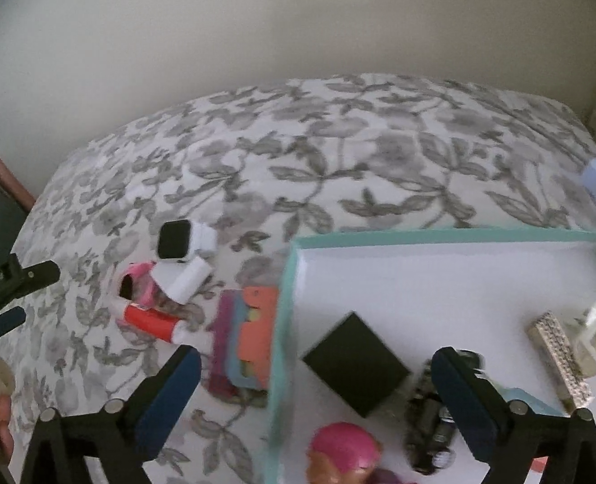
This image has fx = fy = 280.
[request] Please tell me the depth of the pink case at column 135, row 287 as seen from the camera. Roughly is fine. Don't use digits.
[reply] ten inches
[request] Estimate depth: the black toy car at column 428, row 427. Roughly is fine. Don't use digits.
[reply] four inches
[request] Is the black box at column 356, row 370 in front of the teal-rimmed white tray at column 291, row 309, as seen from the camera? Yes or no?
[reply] yes
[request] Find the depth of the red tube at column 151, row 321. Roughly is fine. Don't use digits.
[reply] seven inches
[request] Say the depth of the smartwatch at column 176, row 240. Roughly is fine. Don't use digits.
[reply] eight inches
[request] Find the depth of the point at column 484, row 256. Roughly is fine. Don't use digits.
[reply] seven inches
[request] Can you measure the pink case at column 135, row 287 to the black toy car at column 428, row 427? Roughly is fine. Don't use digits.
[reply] eleven inches
